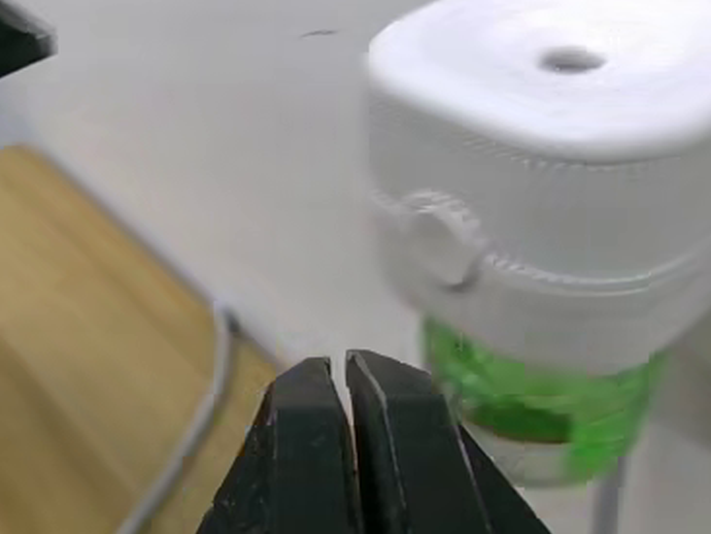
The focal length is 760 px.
need distance the surface at <39, 379> to the surface at <133, 383>
Use cm. Tell me briefly. Close to 4.9 centimeters.
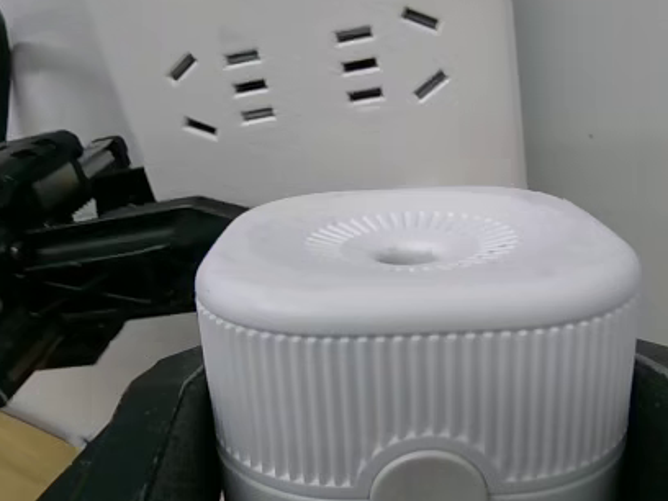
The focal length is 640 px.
need distance the surface at <123, 449> to the surface at <652, 439>
Use cm. Tell me briefly. Close to 6.2 centimeters.
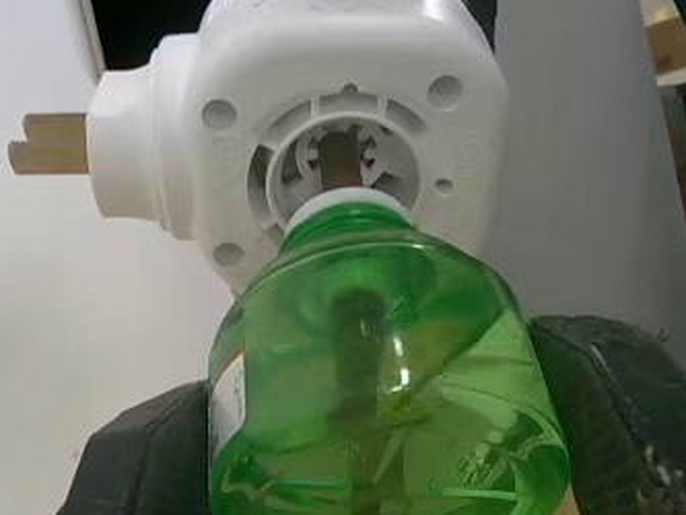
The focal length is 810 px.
need distance the surface at <378, 503> to the surface at <295, 139>
Use cm. Tell me briefly. Close to 5.8 centimeters.
